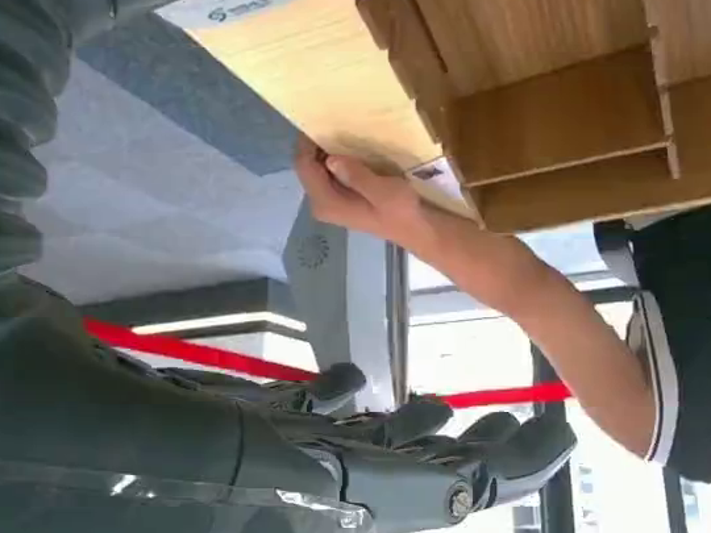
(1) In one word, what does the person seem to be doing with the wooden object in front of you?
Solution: Holding
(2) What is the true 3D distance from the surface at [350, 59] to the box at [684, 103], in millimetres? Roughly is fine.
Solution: about 203 millimetres
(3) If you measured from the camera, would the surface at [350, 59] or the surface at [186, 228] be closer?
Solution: the surface at [350, 59]
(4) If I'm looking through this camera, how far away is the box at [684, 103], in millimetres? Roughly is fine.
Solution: about 253 millimetres
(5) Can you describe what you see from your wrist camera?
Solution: A person's bare arm reaches in from the right, with the hand at the edge of a wooden piece that has open compartments. My dark grey robotic hand stretches across the lower part of the view with its fingers extended. Behind them are a grey panel, a red strip and bright windows.
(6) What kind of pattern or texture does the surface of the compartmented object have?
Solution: Wood grain
